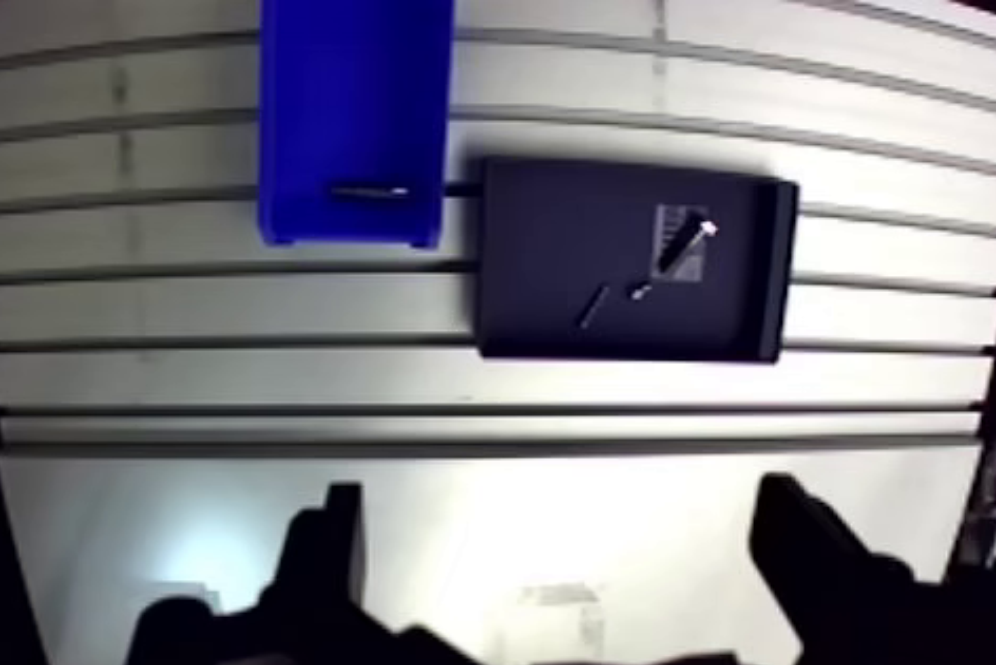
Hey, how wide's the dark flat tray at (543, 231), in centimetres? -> Just about 12.9 centimetres.
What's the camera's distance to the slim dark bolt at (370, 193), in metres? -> Roughly 0.490 metres from the viewpoint.
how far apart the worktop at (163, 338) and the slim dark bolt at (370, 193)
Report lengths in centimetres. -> About 17.4 centimetres, straight-line.
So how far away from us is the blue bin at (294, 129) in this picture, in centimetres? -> Around 47.6 centimetres.
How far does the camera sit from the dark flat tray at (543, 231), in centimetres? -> The camera is 50.7 centimetres from the dark flat tray at (543, 231).
